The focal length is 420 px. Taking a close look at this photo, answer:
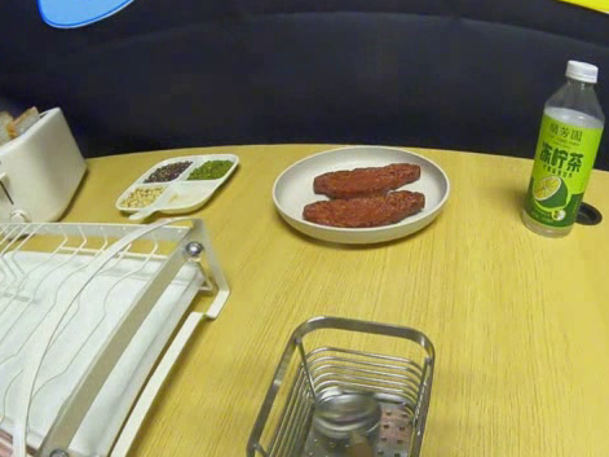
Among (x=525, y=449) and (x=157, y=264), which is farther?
(x=157, y=264)

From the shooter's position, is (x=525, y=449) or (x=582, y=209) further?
(x=582, y=209)

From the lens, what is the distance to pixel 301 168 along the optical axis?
53.7 centimetres

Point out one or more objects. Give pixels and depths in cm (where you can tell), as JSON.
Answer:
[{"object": "white dish rack", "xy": [47, 330], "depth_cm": 18.7}, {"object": "metal spoon", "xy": [358, 447]}, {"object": "wooden table", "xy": [604, 396], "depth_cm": 23.2}, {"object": "white toaster", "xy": [29, 165], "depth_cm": 52.9}, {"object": "wire basket", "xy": [292, 396]}, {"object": "divided tray", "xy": [180, 181], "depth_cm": 57.4}]

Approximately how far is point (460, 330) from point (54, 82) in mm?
954

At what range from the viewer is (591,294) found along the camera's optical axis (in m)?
0.32

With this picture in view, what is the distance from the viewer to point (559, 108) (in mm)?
342

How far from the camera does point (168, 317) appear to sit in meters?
0.34

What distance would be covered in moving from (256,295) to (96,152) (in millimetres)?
709

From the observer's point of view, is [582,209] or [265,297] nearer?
[265,297]

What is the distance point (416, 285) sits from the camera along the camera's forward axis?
36.1 cm

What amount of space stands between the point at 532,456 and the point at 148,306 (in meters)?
0.29

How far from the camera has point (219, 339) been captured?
335mm

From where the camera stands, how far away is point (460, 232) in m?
0.42

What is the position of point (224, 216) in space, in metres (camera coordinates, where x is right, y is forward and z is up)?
(-0.096, 0.503, 0.018)

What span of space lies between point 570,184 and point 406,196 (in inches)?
6.92

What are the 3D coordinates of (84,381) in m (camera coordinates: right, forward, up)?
(-0.141, 0.223, -0.099)

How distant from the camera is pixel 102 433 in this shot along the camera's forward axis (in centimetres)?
25.7
